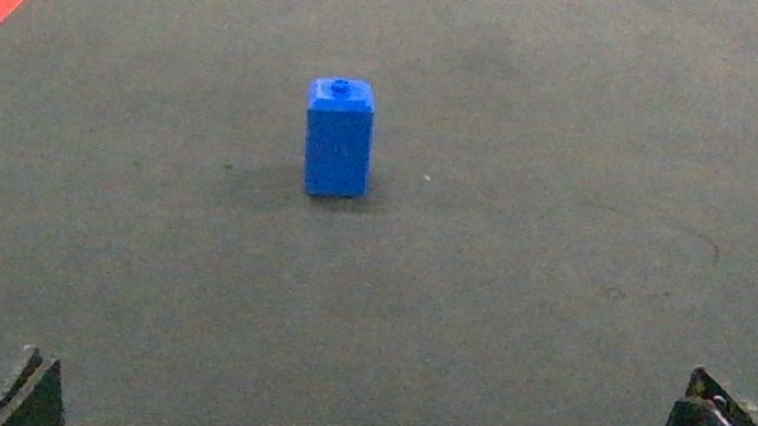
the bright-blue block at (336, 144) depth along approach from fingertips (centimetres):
39.7
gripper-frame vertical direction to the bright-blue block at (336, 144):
down
